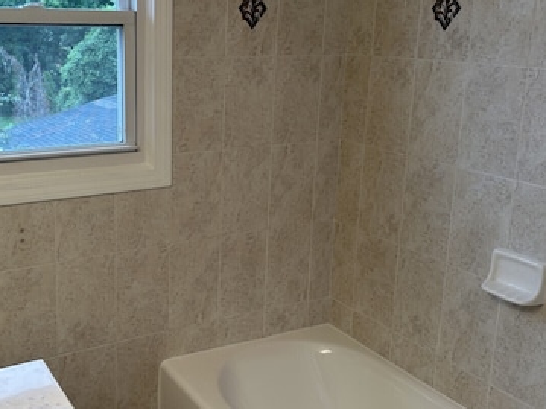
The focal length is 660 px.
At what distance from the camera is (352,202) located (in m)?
2.61

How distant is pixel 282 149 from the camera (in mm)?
2458

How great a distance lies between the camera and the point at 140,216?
2205 mm

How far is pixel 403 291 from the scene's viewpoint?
2.45 m

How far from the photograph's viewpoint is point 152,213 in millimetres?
2229

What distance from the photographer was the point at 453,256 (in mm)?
2247

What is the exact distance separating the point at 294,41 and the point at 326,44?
0.15 metres

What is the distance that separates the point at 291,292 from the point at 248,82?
2.84 ft

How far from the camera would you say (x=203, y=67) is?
7.21ft

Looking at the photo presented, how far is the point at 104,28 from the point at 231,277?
3.35ft

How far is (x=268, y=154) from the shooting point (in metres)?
2.43

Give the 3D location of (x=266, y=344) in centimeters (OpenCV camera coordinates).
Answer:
(-3, 54, 259)

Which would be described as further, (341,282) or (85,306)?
(341,282)

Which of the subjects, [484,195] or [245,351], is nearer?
[484,195]

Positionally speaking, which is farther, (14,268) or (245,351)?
(245,351)

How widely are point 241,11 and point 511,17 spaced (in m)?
0.84

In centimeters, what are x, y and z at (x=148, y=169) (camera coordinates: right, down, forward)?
(-42, -12, 218)

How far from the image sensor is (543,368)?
6.67 feet

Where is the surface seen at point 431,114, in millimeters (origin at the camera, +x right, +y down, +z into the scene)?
(516, -299, 2249)

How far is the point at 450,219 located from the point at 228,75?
34.4 inches

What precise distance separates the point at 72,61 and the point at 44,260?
64cm
